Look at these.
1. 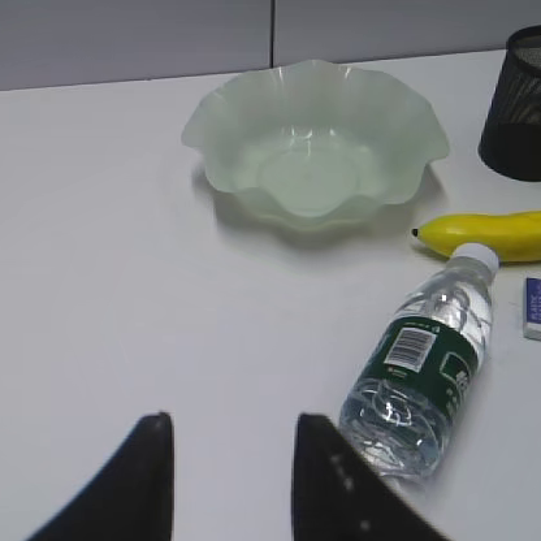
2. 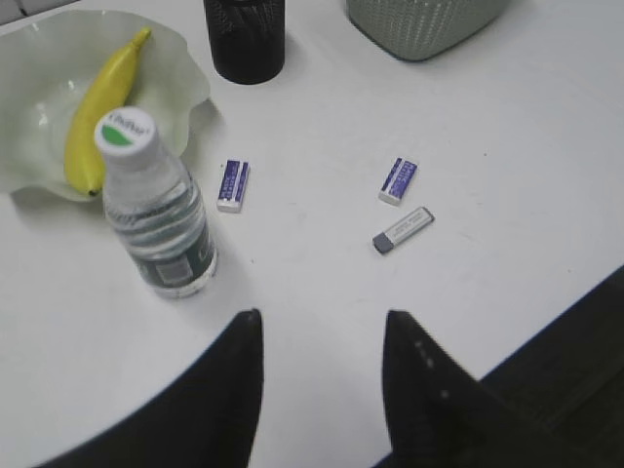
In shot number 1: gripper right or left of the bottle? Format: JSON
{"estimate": "left"}
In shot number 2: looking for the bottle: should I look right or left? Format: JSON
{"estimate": "left"}
